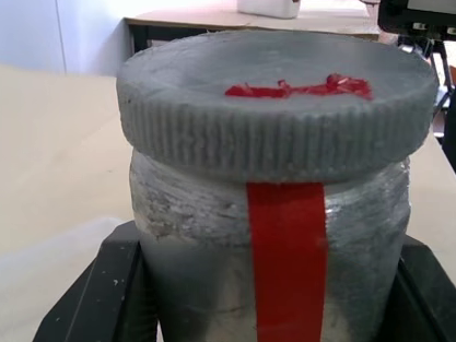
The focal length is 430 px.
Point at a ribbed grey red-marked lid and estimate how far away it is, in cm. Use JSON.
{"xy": [180, 118], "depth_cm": 5.6}
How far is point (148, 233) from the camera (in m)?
0.067
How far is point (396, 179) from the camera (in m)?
0.062
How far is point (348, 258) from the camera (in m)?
0.060
